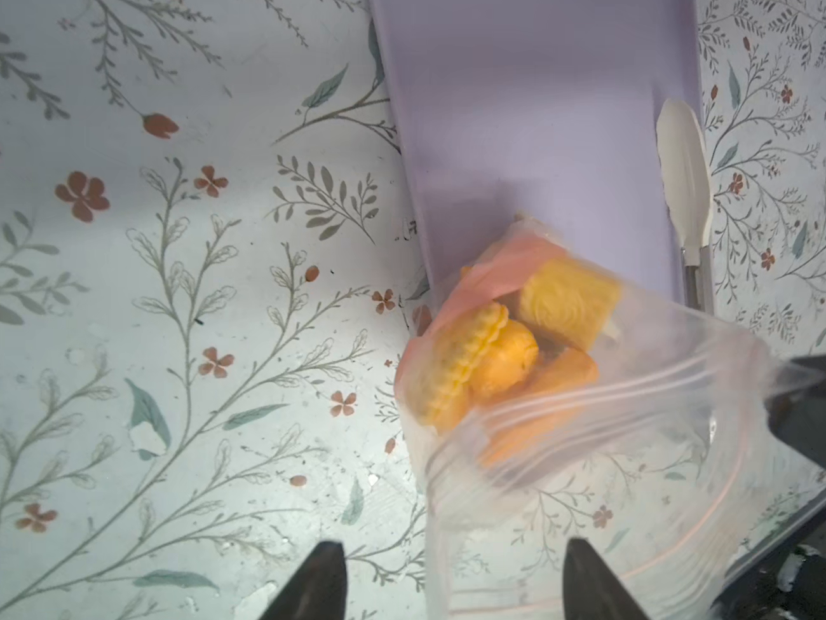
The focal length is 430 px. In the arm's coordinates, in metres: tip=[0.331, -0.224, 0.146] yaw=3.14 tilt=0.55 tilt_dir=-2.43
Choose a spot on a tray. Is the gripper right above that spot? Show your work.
Tray: at (529, 75)
Spot straight below the gripper: (351, 397)
Offset right in the picture ≈ 0.103 m
Offset up in the picture ≈ 0.161 m
Picture right, in the arm's axes = (cos(yaw), sin(yaw)) = (cos(3.14), sin(3.14)) = (-1.000, 0.002)
Picture up, in the arm's axes = (-sin(yaw), cos(yaw)) = (-0.002, -1.000)
Move = offset right × picture right + offset up × picture up = 0.103 × (-1.000, 0.002) + 0.161 × (-0.002, -1.000) = (-0.103, -0.161) m
Target = tip + move = (0.331, -0.224) + (-0.103, -0.161) = (0.228, -0.385) m
Length of the move = √((-0.103)² + (-0.161)²) = 0.191 m
Lined up (within 0.02 m)? 0.191 ≥ 0.02, so no
